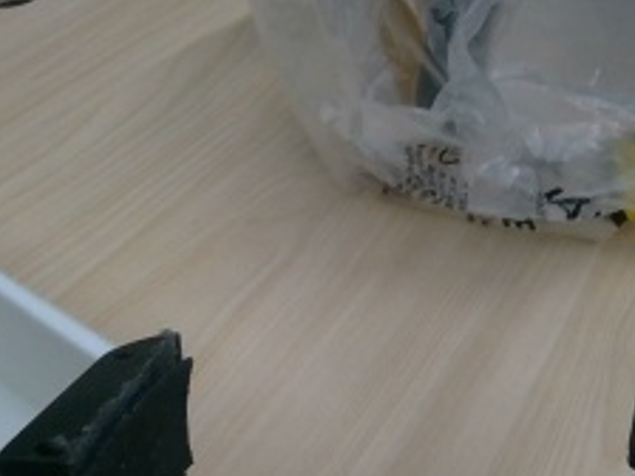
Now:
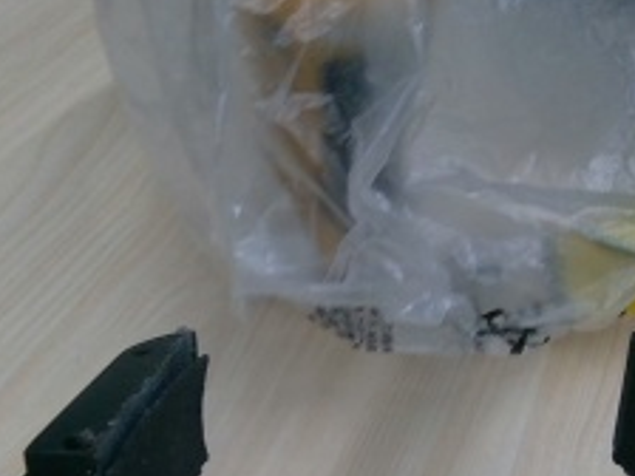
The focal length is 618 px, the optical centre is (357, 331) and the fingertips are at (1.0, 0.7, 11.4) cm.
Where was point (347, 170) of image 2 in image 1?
[447, 39]
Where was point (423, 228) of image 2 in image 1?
[503, 108]
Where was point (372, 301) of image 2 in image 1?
[459, 141]
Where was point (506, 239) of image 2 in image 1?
[569, 124]
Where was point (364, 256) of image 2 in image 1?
[456, 103]
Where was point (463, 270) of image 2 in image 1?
[531, 150]
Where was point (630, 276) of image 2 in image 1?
out of view
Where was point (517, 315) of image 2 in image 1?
[574, 191]
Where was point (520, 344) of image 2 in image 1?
[574, 213]
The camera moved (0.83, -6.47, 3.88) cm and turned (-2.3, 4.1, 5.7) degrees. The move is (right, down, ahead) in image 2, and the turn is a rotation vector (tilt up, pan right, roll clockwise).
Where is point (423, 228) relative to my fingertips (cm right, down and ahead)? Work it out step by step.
Same point in image 1: (503, 108)
Lens distortion: small
Without the rotation = (503, 108) rotated by (2.3, -4.1, -5.7) degrees = (435, 71)
Disparity in y = 71 - 228 = -157 px
Pixels from centre = 71 - 331 = -260 px
Depth = (focal length · move down - pixels from centre · move ahead) / disparity = (618 · (-6.47) - (-260) · 3.88) / (-157) = (-3998.46 - (-1008.8)) / (-157) = -2989.66 / (-157) = 19.0 cm
Right of the camera = (x - centre x) · depth / focal length = (423 - 357) · 19.0 / 618 = 2.0 cm
Down from the camera = (y - centre y) · depth / focal length = (228 - 331) · 19.0 / 618 = -3.2 cm
From the fingertips = (right, down, depth) - fingertips = (2.0, -3.2, 19.0) - (1.0, 0.7, 11.4) = (1.0, -3.9, 7.6) cm
Is that point where the fingertips would close? no
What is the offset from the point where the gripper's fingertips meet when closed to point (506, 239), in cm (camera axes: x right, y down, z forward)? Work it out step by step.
Same point in image 1: (569, 124)
Lens distortion: small
Without the rotation = (569, 124) rotated by (2.3, -4.1, -5.7) degrees = (501, 83)
Disparity in y = 83 - 239 = -156 px
Pixels from centre = 83 - 331 = -248 px
Depth = (focal length · move down - pixels from centre · move ahead) / disparity = (618 · (-6.47) - (-248) · 3.88) / (-156) = (-3998.46 - (-962.24)) / (-156) = -3036.22 / (-156) = 19.5 cm
Right of the camera = (x - centre x) · depth / focal length = (506 - 357) · 19.5 / 618 = 4.7 cm
Down from the camera = (y - centre y) · depth / focal length = (239 - 331) · 19.5 / 618 = -2.9 cm
From the fingertips = (right, down, depth) - fingertips = (4.7, -2.9, 19.5) - (1.0, 0.7, 11.4) = (3.7, -3.6, 8.1) cm
Is that point where the fingertips would close? no
